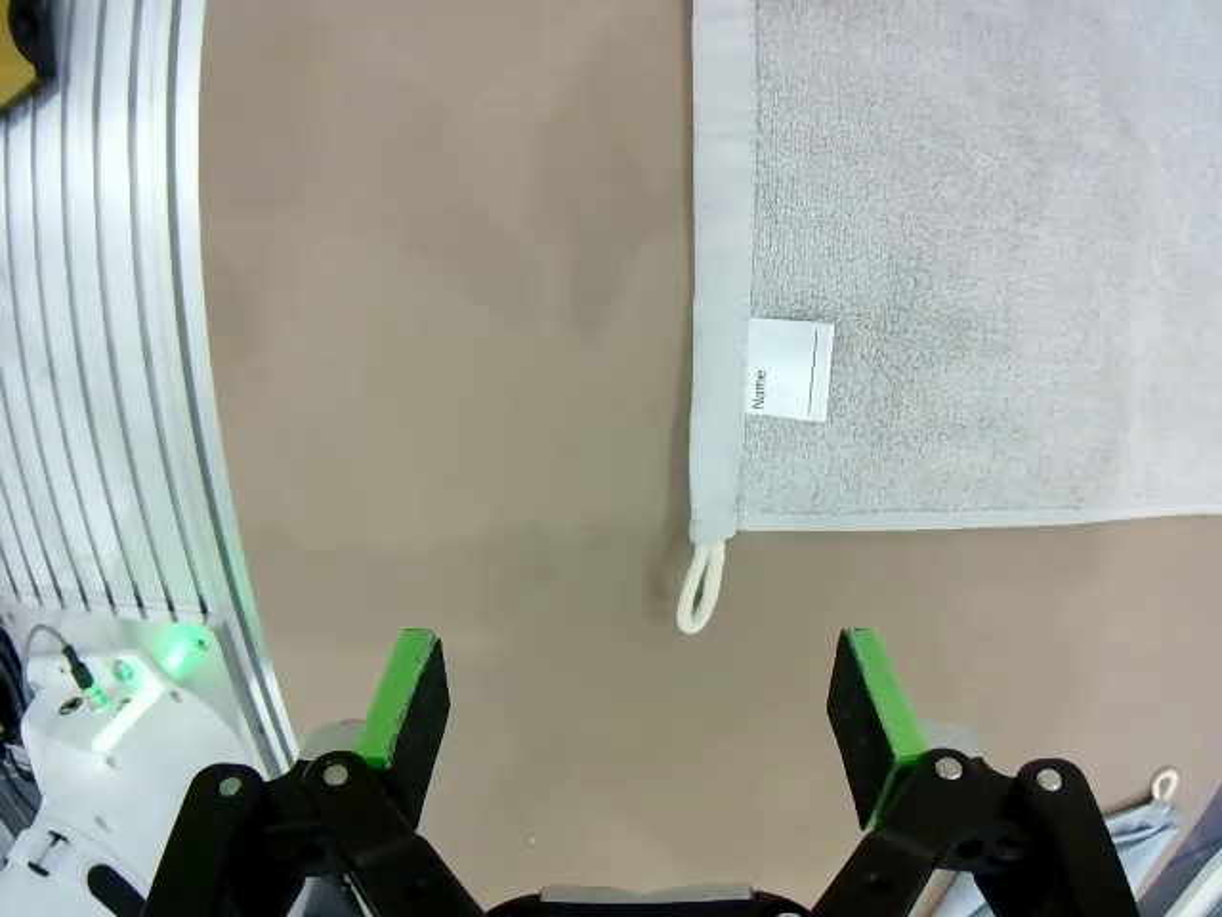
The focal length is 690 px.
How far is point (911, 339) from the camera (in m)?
0.212
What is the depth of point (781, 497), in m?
0.231
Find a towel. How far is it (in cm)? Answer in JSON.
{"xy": [974, 247], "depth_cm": 20.0}
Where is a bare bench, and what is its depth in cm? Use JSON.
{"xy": [459, 287], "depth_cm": 20.4}
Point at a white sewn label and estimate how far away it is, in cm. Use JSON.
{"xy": [787, 367], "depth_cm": 21.5}
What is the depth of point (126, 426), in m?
0.362
